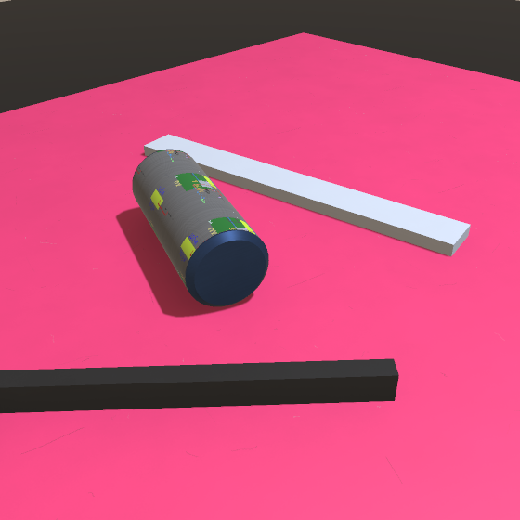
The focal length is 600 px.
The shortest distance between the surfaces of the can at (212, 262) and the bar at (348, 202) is 4.6 centimeters.
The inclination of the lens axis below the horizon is 34°.
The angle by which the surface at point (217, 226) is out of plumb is 85°.
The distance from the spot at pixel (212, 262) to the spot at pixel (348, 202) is 15.6 centimeters.
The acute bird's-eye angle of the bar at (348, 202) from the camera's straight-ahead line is 54°.
